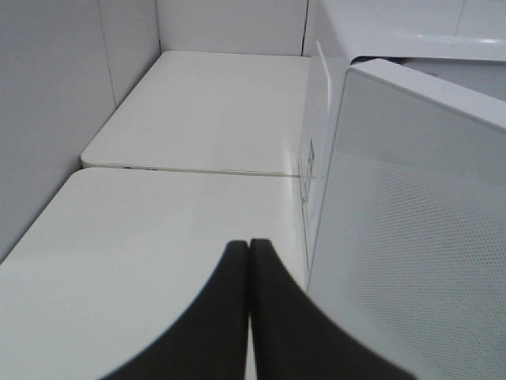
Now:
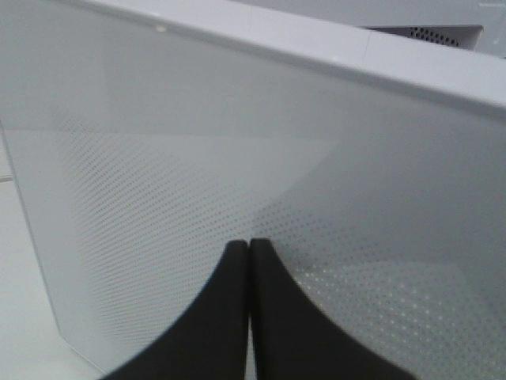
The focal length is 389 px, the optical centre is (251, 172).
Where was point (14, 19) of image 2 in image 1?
[376, 91]
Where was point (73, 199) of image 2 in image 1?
[367, 195]
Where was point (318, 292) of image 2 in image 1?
out of view
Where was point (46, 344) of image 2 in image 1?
hidden
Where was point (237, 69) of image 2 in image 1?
out of view
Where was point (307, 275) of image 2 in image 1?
out of view
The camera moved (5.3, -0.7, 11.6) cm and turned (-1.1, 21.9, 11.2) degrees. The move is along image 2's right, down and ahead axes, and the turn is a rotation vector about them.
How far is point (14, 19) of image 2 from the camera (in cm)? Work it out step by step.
Match in image 1: (376, 91)
Lens distortion: small
Corrected for the turn = (376, 91) rotated by (1.1, -21.9, -11.2) degrees = (206, 79)
Disparity in x = 206 - 14 = 192 px
Pixels from centre = 206 - 251 = -45 px
Depth = (focal length · move right - pixels from centre · move ahead) / disparity = (389 · 5.3 - (-45) · 11.6) / 192 = (2061.7 - (-522)) / 192 = 2583.7 / 192 = 13.5 cm
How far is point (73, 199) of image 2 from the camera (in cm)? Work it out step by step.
Match in image 1: (367, 195)
Lens distortion: small
Corrected for the turn = (367, 195) rotated by (1.1, -21.9, -11.2) degrees = (217, 179)
Disparity in x = 217 - 73 = 144 px
Pixels from centre = 217 - 251 = -34 px
Depth = (focal length · move right - pixels from centre · move ahead) / disparity = (389 · 5.3 - (-34) · 11.6) / 144 = (2061.7 - (-394.4)) / 144 = 2456.1 / 144 = 17.1 cm
